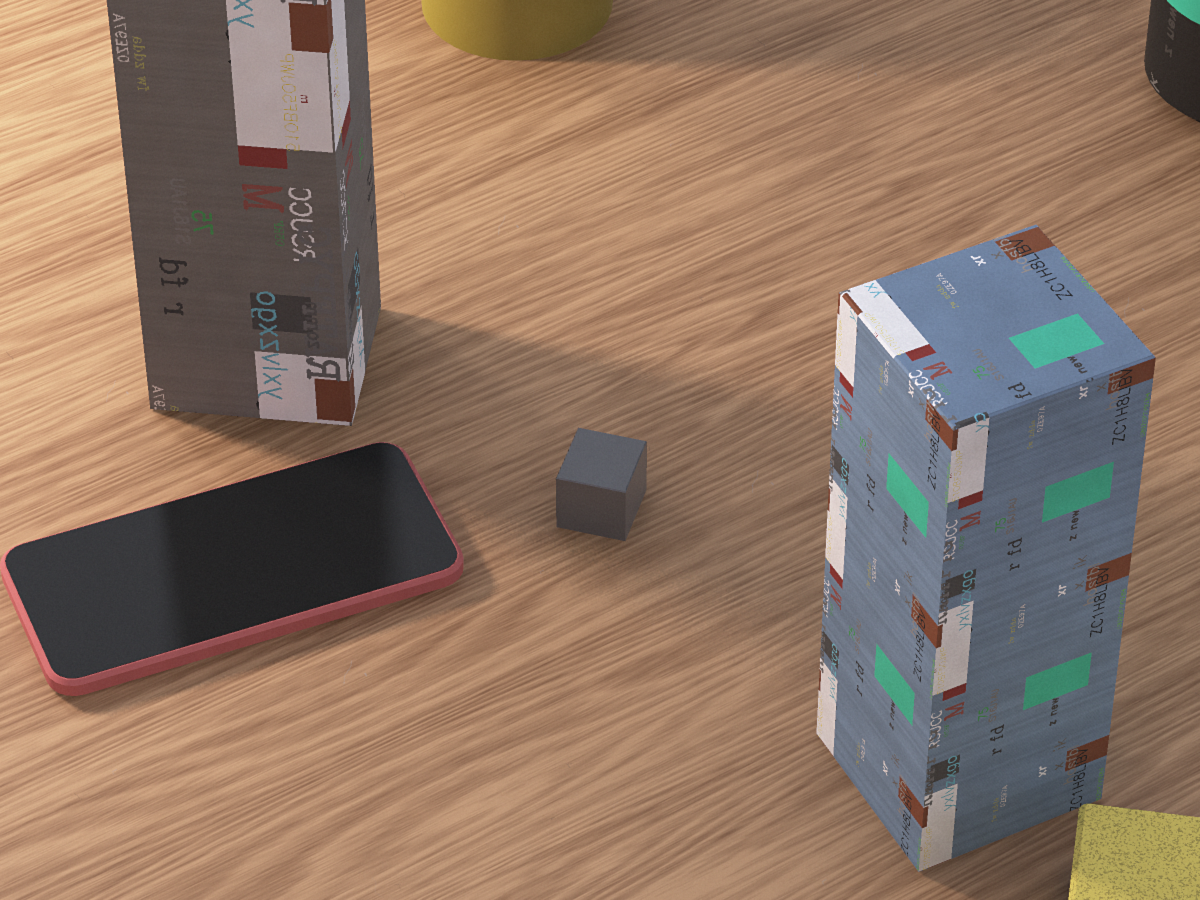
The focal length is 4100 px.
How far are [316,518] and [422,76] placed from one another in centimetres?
26.2

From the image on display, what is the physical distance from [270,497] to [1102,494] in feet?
1.106

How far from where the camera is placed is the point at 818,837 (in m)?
1.353

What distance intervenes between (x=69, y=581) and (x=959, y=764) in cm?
32.6

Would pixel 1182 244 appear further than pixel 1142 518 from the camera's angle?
Yes

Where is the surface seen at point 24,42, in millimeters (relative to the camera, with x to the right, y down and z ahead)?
(-233, -165, 1661)

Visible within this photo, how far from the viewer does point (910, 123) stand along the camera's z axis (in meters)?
1.622

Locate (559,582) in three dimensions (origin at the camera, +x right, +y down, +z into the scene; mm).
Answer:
(-14, 46, 1438)

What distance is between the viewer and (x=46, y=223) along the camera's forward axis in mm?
1579

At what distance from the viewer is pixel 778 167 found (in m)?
1.602

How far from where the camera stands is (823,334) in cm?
153.2

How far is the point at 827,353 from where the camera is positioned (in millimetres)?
1524

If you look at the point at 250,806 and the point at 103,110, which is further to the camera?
the point at 103,110

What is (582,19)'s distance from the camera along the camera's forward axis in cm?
165.1

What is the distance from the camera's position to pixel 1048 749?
133.1 centimetres

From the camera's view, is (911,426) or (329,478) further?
(329,478)

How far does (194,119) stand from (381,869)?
26.6 cm
